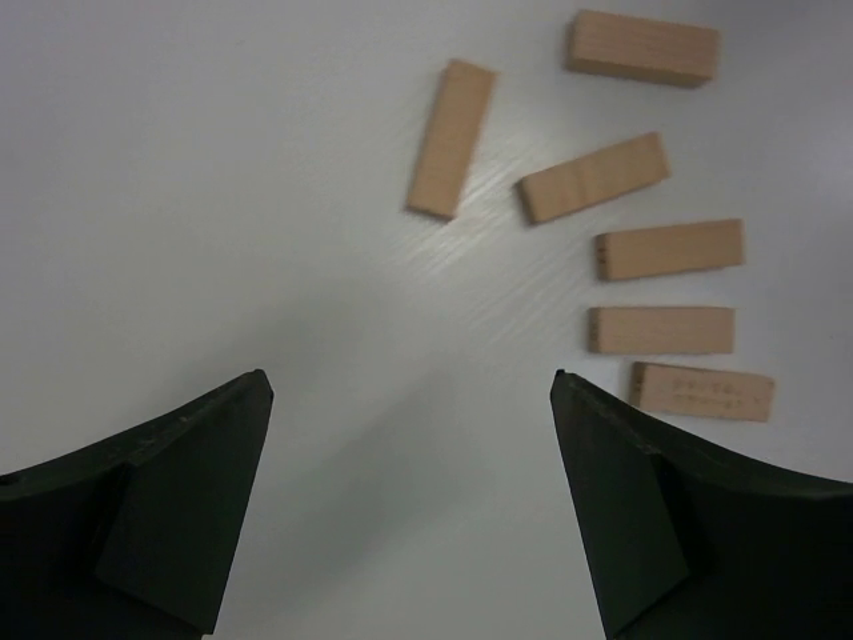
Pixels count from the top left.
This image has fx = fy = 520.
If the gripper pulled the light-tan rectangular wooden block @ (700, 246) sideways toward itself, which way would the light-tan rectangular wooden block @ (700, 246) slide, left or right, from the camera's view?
left
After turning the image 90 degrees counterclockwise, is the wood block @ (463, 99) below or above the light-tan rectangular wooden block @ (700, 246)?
below
